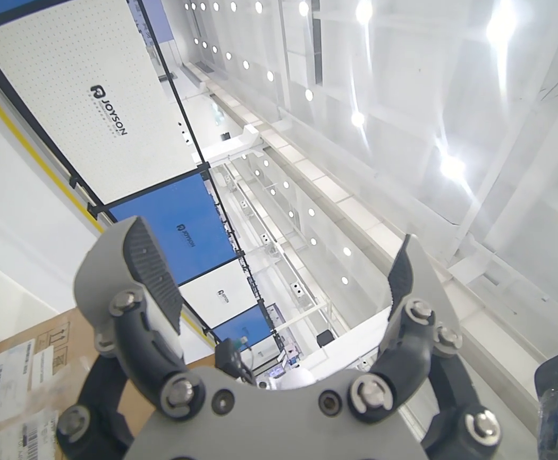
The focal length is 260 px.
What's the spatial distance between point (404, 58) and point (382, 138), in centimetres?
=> 157.9
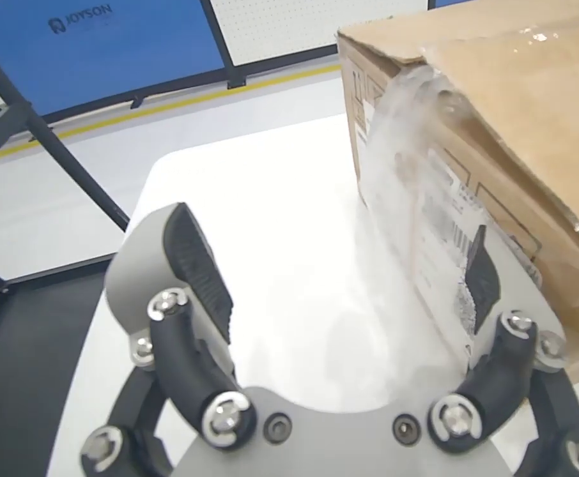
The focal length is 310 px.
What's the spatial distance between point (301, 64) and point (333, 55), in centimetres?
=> 25.6
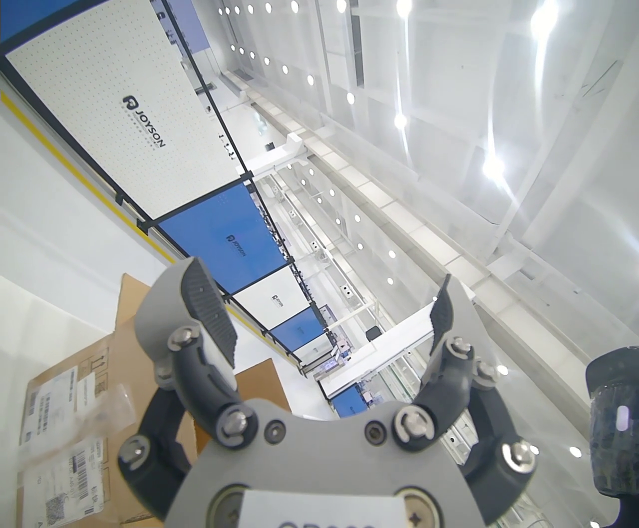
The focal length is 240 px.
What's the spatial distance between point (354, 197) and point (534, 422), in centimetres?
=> 717.9
